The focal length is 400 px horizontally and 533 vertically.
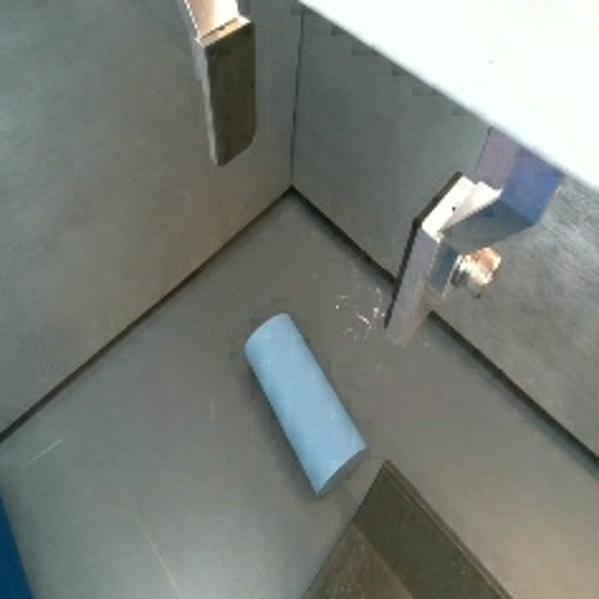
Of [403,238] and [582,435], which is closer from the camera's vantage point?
[582,435]

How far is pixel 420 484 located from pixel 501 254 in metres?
0.15

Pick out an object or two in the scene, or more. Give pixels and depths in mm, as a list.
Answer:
- grey floor [120, 468]: 277 mm

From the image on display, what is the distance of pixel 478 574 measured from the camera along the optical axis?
224mm

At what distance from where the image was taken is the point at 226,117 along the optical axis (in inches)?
6.67

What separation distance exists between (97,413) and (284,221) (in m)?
0.21

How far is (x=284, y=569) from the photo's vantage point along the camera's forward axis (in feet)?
0.83

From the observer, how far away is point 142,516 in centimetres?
26.2

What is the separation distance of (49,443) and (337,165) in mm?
302

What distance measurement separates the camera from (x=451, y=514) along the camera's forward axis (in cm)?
27.4

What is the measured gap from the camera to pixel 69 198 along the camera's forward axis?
0.29m

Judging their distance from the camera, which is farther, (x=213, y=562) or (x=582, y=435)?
(x=582, y=435)

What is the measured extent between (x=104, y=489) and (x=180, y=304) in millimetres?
126

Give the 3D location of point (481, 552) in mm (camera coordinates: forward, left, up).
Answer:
(263, -120, -125)

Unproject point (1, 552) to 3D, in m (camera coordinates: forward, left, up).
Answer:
(0.226, 0.178, -0.113)

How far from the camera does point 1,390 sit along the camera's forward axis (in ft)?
0.91

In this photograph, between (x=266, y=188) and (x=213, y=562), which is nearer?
(x=213, y=562)

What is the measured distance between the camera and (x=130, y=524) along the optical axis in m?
0.26
